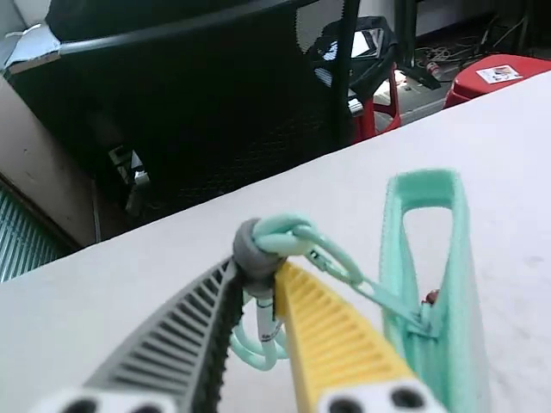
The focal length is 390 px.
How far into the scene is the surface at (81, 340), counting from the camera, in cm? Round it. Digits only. 40
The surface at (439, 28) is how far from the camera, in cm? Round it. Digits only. 225
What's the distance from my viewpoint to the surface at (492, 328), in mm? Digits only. 312
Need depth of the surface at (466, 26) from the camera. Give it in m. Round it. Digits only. 2.28
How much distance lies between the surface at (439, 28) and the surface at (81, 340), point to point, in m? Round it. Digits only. 2.47
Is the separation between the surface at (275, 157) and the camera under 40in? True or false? true
